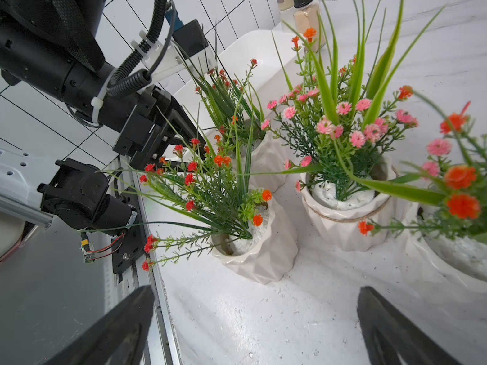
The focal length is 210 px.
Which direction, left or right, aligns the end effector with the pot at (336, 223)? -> right
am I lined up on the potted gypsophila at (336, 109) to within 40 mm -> no
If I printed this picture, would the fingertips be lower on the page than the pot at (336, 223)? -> yes
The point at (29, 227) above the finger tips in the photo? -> yes
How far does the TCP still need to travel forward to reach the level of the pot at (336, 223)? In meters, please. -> 0.09 m
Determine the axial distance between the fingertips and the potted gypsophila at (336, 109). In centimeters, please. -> 9 cm
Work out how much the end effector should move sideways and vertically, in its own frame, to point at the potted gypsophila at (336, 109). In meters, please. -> right 0.06 m, up 0.06 m
